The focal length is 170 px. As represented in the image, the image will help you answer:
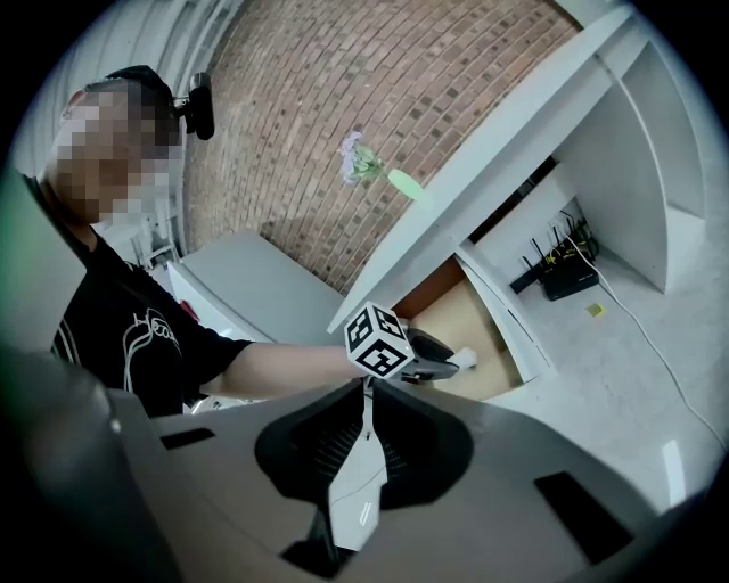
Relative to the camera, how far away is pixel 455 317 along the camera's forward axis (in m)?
0.427

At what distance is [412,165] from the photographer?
66.8cm

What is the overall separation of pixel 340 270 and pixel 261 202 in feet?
2.308

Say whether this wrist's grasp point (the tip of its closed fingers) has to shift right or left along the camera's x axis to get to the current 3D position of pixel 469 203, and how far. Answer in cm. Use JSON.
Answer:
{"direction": "right", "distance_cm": 17.5}

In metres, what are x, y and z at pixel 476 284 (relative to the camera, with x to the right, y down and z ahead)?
(0.215, -0.019, 0.298)

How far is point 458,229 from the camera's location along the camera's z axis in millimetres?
268

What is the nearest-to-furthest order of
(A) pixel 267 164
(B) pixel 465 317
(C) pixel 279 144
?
1. (B) pixel 465 317
2. (C) pixel 279 144
3. (A) pixel 267 164

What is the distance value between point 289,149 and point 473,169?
100.2 cm

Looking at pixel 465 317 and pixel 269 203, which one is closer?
pixel 465 317

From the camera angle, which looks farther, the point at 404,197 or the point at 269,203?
the point at 269,203

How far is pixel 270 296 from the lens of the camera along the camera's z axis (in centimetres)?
82.6

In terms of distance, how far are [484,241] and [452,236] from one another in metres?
0.513

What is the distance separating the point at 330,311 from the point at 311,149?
0.901 m

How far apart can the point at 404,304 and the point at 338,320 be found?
20.0cm

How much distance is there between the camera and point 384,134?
0.616m

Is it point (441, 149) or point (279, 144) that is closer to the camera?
point (441, 149)

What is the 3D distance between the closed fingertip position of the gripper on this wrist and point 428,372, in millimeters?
215

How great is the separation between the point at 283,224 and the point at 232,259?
0.389 m

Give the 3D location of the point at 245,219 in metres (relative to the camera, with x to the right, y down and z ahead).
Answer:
(-0.877, -0.549, 1.063)

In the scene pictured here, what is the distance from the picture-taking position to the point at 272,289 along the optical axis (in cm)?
85.8

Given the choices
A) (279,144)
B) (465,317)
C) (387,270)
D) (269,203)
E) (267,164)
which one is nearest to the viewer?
(387,270)

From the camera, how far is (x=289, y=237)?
3.505 ft

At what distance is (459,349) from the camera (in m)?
0.385

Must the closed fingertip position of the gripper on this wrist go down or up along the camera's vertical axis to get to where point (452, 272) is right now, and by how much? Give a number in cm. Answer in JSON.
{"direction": "up", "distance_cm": 10.8}

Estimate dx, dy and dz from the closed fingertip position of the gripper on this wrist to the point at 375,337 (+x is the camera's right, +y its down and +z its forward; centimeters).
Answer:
(2.0, 0.0, 9.8)

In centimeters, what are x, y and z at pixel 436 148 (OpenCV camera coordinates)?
(31.7, -64.1, 59.5)

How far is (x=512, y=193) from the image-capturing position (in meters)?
0.208
